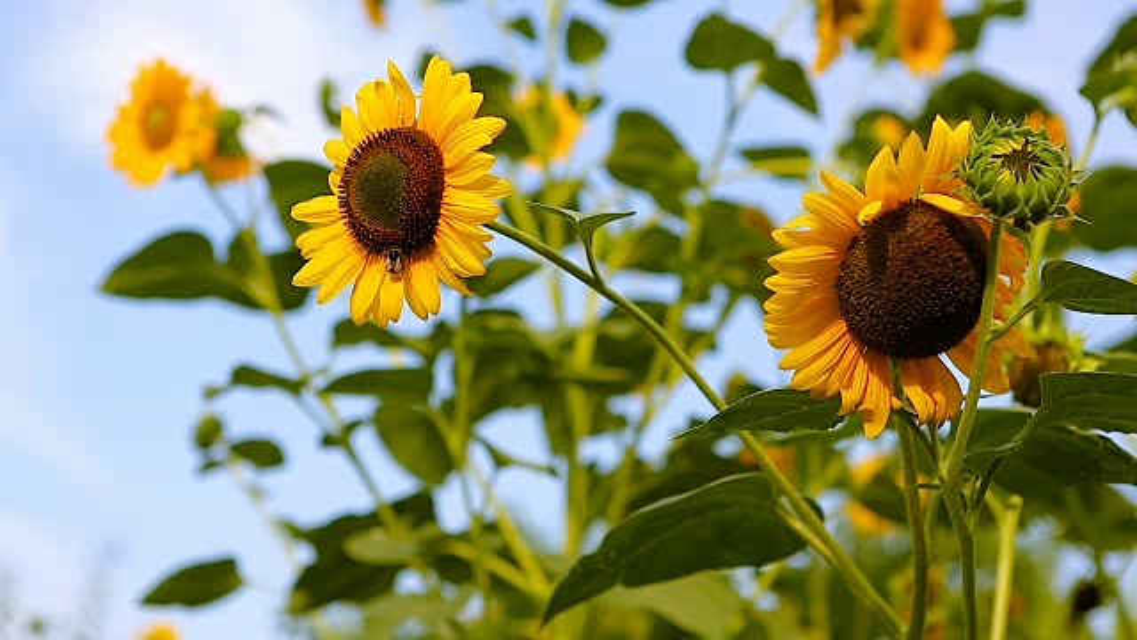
### Please report the distance between the lens and the blooming sunflower located at (892, 285).
The blooming sunflower located at (892, 285) sits about 92.7 centimetres away.

### Identify the one closer to the camera: the green leaf located at (683, 541) or the dark brown flower center located at (914, 281).
The dark brown flower center is closer to the camera.

### In this picture, how far from the camera is point (880, 214)?
Looks like 94.0 centimetres.

### 45 centimetres — is point (461, 121) closer than that to the camera?
No.

### For this image, determine the depth of point (882, 198).
I'd say 93.5 centimetres.

### What's the range from the camera to point (880, 242)?
93.4 centimetres.

### need distance the green leaf located at (683, 541) to the dark brown flower center located at (914, 281)
21.9 centimetres

